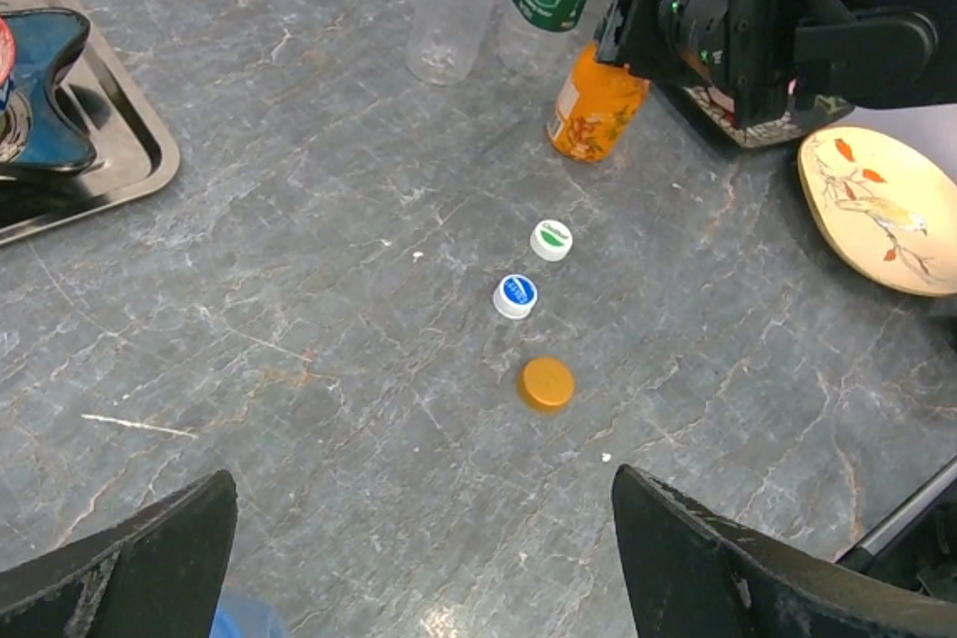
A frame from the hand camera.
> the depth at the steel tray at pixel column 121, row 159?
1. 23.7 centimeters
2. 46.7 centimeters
2
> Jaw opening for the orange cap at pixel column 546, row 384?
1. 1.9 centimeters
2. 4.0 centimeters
2
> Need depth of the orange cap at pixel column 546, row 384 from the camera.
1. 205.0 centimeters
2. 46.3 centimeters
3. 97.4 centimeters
2
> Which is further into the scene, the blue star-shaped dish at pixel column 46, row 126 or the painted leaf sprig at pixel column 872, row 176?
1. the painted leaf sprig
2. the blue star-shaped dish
1
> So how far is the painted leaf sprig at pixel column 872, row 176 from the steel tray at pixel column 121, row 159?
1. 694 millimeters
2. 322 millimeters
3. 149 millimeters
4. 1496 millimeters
1
